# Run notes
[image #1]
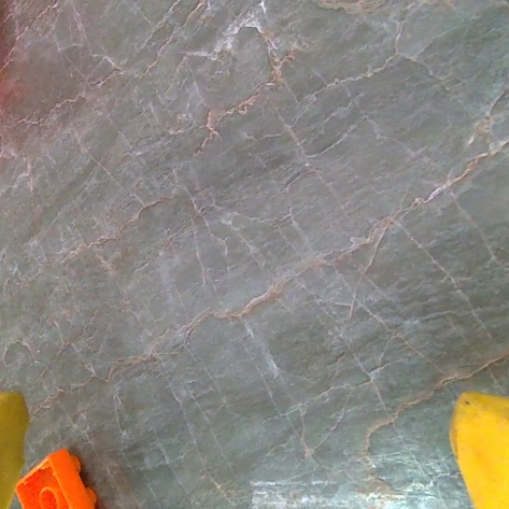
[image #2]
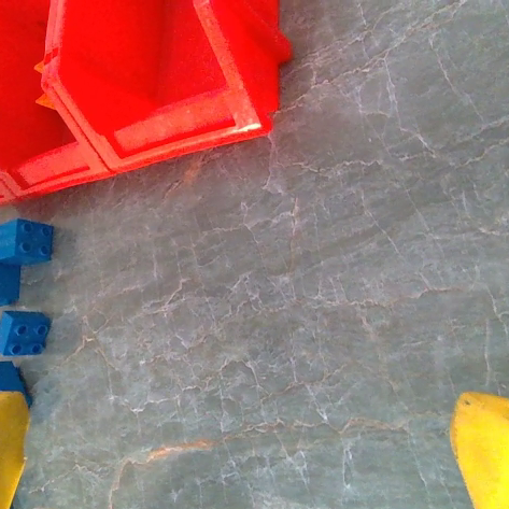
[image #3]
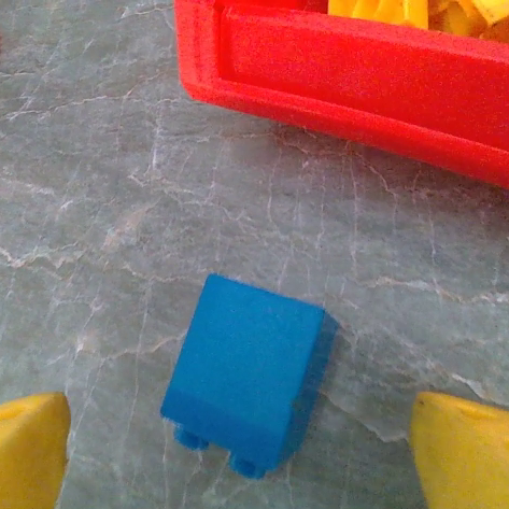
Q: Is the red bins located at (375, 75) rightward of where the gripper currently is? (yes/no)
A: yes
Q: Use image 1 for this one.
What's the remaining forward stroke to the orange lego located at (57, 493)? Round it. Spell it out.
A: five centimetres
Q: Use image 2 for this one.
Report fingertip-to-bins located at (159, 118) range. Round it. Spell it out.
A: nineteen centimetres
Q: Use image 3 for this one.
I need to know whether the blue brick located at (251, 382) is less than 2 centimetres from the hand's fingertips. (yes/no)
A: yes
